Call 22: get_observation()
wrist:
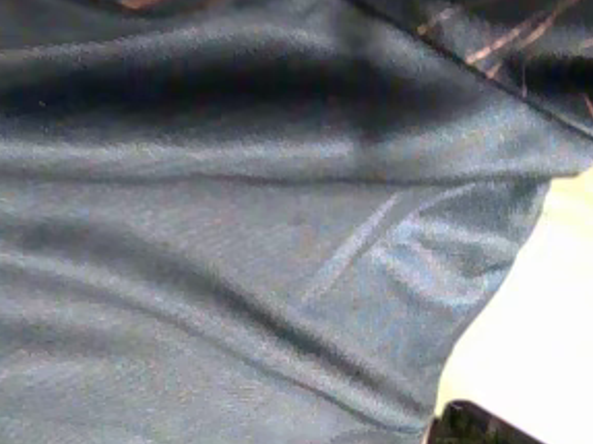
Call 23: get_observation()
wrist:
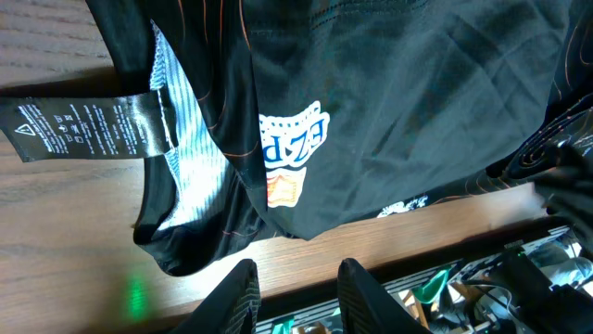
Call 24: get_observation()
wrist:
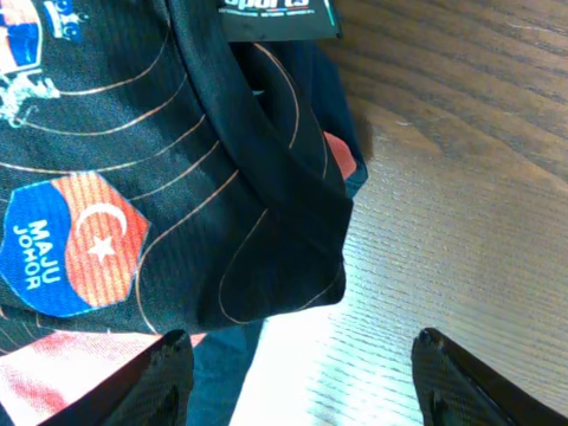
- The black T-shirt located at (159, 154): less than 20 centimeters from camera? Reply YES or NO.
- YES
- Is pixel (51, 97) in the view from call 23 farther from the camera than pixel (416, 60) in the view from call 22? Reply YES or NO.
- NO
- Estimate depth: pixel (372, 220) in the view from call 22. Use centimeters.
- 16.1 centimeters
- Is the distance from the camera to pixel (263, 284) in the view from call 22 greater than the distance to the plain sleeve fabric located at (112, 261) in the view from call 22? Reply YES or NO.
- YES
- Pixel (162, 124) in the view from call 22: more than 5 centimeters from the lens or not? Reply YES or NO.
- YES
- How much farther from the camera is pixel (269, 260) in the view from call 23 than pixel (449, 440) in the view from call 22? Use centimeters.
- 15.6 centimeters
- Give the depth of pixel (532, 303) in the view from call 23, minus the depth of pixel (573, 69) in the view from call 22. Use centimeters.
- 23.7 centimeters
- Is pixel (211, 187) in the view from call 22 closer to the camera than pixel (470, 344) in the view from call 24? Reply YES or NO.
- YES
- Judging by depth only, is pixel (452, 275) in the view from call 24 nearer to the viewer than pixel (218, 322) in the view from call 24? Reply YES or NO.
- NO
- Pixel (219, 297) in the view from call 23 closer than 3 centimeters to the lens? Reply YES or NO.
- NO
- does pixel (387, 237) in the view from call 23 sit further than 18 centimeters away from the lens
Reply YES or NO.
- YES
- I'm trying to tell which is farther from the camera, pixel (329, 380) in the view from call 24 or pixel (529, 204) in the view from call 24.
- pixel (329, 380) in the view from call 24
